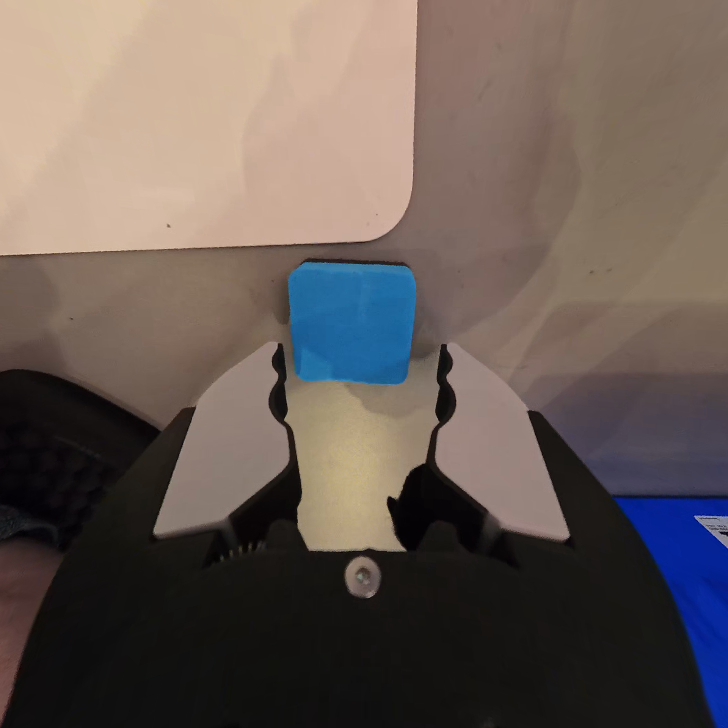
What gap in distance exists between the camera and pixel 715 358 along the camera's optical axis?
0.150 metres

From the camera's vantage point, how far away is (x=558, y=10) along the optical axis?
9.6 centimetres

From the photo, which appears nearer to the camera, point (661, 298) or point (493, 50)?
point (493, 50)

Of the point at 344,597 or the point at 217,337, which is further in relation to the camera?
the point at 217,337

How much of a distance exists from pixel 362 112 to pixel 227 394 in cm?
10.8

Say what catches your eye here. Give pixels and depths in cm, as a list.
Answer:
- white label (715, 532): 16.9 cm

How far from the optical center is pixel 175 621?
44 millimetres

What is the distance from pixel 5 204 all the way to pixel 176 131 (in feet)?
0.268

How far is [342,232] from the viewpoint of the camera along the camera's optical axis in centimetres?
12.7

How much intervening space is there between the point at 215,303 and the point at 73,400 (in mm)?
98

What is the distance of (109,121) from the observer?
112 millimetres

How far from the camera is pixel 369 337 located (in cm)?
12.7

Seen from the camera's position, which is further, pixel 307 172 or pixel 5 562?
pixel 5 562

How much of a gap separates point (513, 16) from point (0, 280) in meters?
0.231

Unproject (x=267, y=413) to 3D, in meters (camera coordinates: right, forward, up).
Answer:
(-0.028, 0.088, -0.014)

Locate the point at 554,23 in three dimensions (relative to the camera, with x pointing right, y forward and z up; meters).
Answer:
(0.061, 0.098, 0.109)

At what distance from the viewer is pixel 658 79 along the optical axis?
0.339 feet

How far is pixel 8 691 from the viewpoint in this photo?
15.9cm
